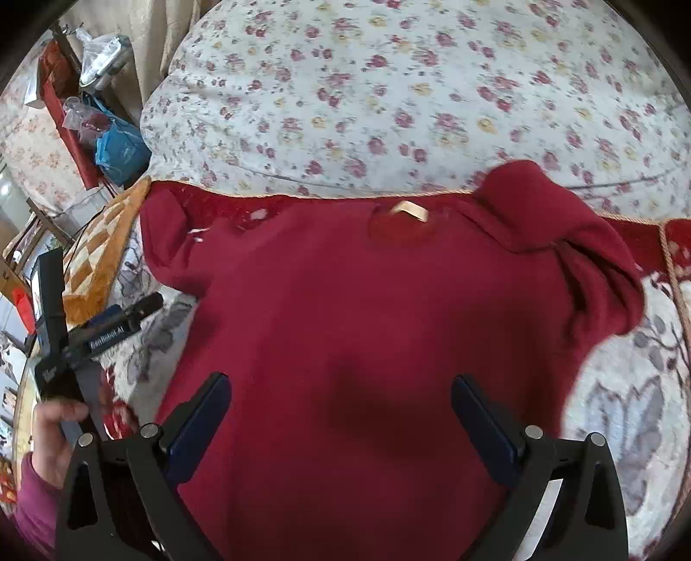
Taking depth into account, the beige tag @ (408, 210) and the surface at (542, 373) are 0.236 m apart.
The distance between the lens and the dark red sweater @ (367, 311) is 0.226 m.
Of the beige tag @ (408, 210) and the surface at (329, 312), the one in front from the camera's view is the surface at (329, 312).
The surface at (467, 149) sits 0.299 m from the camera.
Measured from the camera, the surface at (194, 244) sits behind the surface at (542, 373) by 0.304 m.
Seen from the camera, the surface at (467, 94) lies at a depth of 0.261 m.
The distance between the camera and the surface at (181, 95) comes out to 0.450 m.
